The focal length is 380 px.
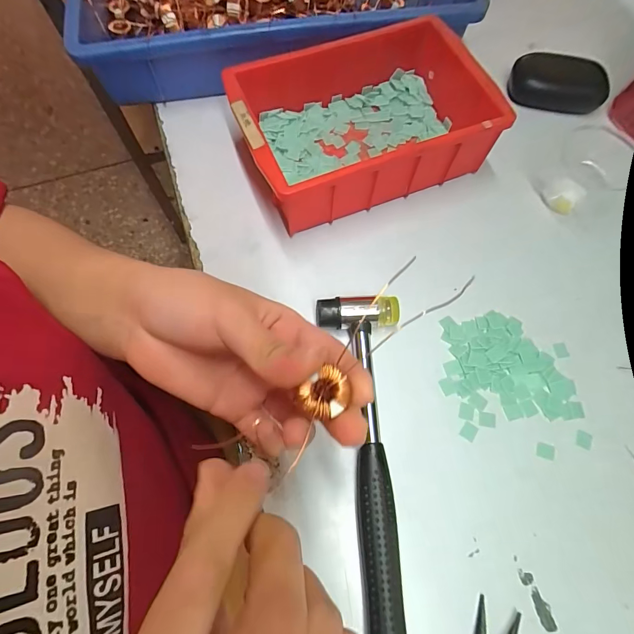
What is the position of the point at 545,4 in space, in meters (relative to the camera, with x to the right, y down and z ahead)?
(0.276, -0.378, 0.456)

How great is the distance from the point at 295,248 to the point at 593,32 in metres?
0.48

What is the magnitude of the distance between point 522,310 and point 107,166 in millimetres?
1355

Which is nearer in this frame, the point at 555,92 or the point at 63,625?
the point at 63,625

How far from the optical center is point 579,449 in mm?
258

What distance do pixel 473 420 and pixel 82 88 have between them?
5.285 feet

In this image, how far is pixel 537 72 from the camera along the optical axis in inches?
14.37

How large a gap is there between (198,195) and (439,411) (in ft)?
0.87

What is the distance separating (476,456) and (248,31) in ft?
1.23

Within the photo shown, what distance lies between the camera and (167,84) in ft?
1.14

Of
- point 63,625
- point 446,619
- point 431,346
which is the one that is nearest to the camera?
point 63,625

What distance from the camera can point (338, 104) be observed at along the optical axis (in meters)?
0.36

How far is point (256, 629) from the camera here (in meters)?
0.10

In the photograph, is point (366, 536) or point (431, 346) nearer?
point (366, 536)

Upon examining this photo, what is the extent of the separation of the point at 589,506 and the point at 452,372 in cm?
11.8

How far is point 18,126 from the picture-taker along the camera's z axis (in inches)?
50.33

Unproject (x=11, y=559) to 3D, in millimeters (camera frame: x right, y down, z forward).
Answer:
(-115, 91, 141)

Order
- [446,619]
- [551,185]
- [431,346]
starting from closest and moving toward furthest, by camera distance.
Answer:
[446,619] < [431,346] < [551,185]

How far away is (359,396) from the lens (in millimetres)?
161

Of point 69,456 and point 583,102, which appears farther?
point 583,102

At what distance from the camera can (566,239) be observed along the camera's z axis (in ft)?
1.06

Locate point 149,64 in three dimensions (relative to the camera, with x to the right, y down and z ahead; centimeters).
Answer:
(-14.3, -21.5, 32.2)

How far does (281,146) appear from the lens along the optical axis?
1.106ft
